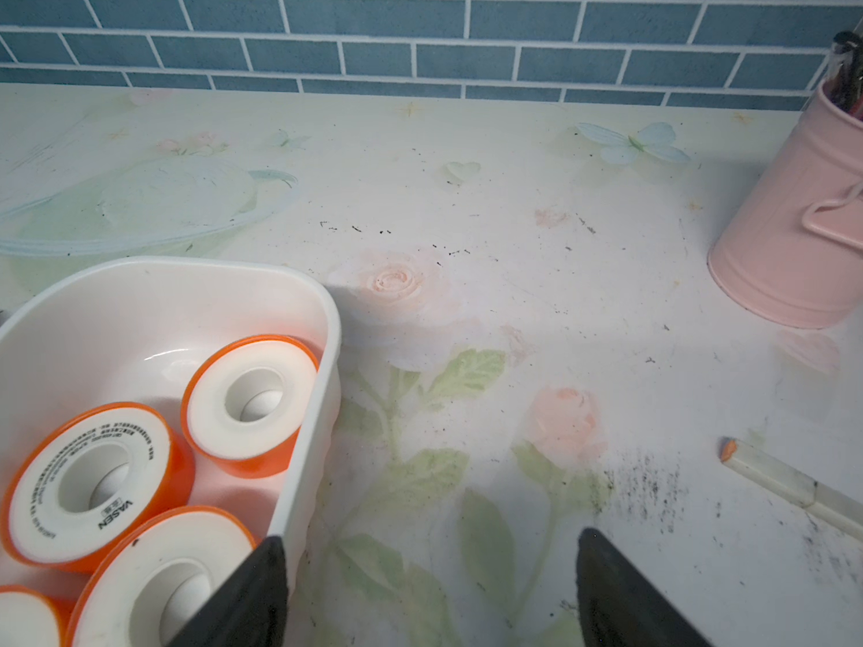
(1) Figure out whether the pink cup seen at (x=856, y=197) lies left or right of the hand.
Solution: Right.
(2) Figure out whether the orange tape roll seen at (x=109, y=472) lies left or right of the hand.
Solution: Left.
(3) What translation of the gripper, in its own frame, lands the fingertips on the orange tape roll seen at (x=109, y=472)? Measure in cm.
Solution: Left: 16.4 cm / down: 6.7 cm / forward: 8.6 cm.
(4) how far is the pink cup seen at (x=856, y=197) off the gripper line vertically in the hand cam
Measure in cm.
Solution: Up: 5.3 cm.
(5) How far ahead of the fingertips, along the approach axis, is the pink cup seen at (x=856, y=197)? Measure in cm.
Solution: Around 15.2 cm.
